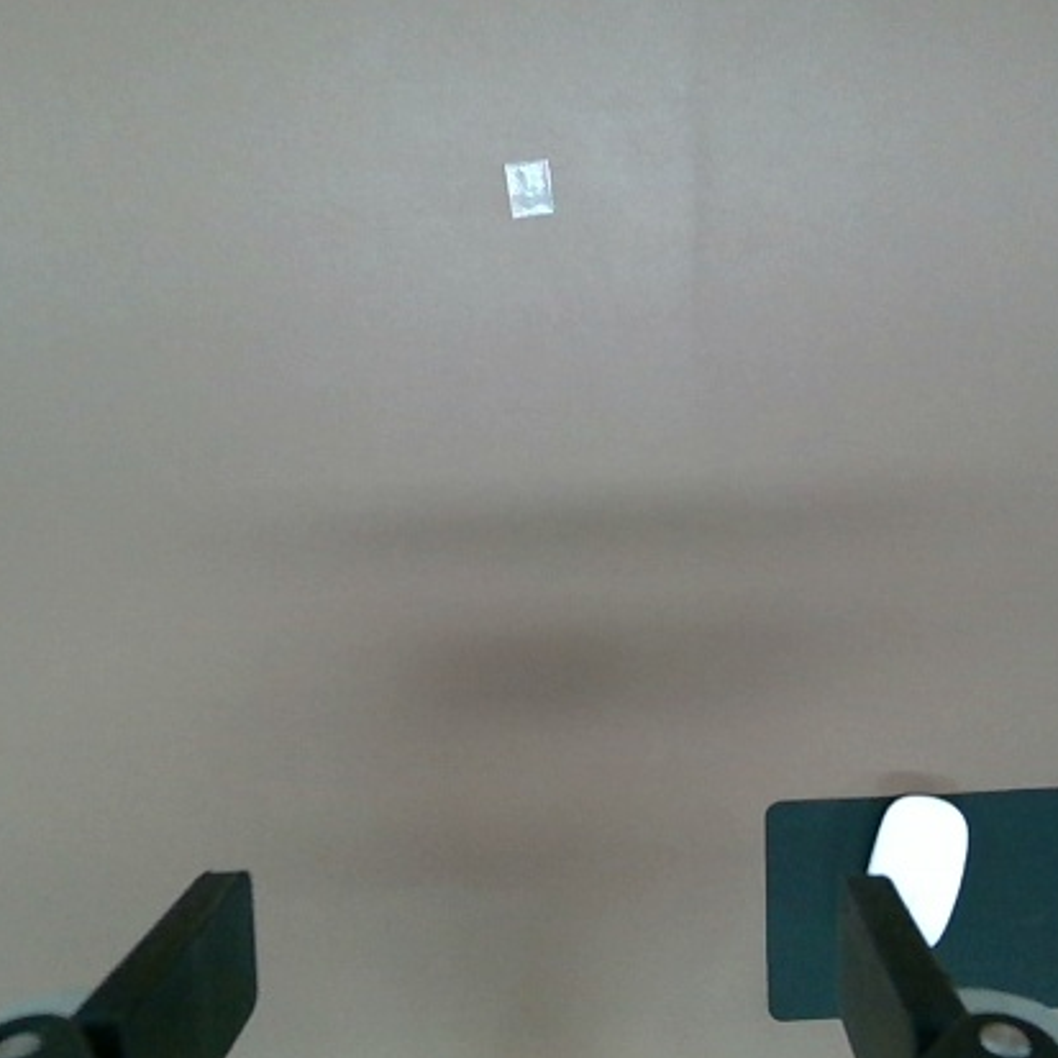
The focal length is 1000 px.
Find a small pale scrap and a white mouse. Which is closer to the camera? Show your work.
Small pale scrap: pixel (526, 178), depth ≈ 55.5 cm
White mouse: pixel (918, 854), depth ≈ 62.9 cm
Comparison: 55.5 < 62.9
Closer to the camera: small pale scrap
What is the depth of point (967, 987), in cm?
66.1
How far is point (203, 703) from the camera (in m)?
0.621
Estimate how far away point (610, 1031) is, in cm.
67.0
